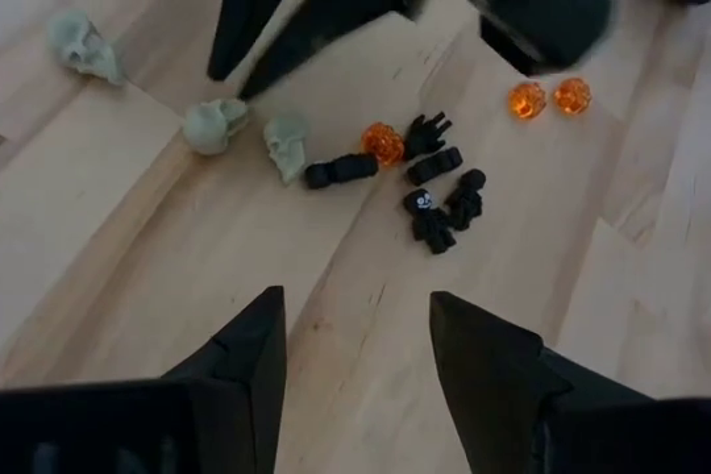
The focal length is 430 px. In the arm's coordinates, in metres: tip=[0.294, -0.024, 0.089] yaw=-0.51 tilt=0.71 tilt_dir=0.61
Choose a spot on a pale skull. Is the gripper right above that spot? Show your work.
Pale skull: at (83, 52)
Spot straight below the gripper: (292, 336)
Error right in the image: about -0.096 m
Error up in the image: about 0.111 m
Image right, in the arm's axes = (cos(yaw), sin(yaw)) = (cos(-0.51), sin(-0.51)) = (0.873, -0.488)
Image up, in the arm's axes = (-sin(yaw), cos(yaw)) = (0.488, 0.873)
Move = error right * image right + error up * image up = -0.096 * (0.873, -0.488) + 0.111 * (0.488, 0.873) = (-0.030, 0.144) m
New position = tip + move = (0.294, -0.024) + (-0.030, 0.144) = (0.264, 0.120) m
Distance to move = sqrt((-0.030)^2 + 0.144^2) = 0.147 m
Lined up (within 0.02 m)? 0.147 >= 0.02, so no
